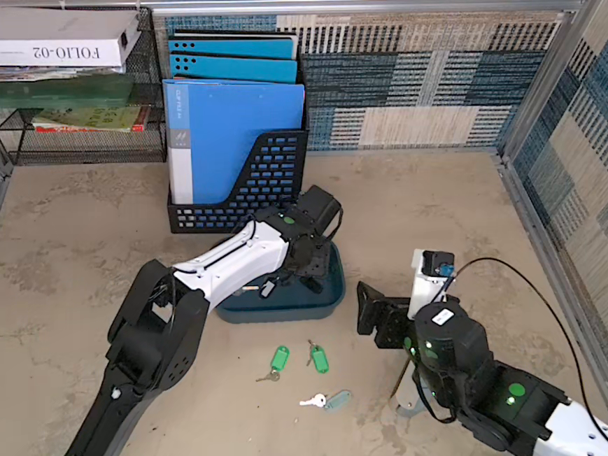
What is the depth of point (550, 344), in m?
0.936
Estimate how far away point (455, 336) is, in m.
0.561
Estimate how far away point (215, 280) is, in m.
0.626
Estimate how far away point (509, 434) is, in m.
0.548
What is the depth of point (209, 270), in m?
0.638
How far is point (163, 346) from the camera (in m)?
0.592
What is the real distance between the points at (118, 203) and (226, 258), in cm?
55.1
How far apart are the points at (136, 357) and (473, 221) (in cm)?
81.8
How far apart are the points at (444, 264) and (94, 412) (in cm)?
46.4
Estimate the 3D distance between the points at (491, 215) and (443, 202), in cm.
10.2
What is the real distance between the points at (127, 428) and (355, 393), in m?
0.412
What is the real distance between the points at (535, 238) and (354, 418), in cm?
57.2
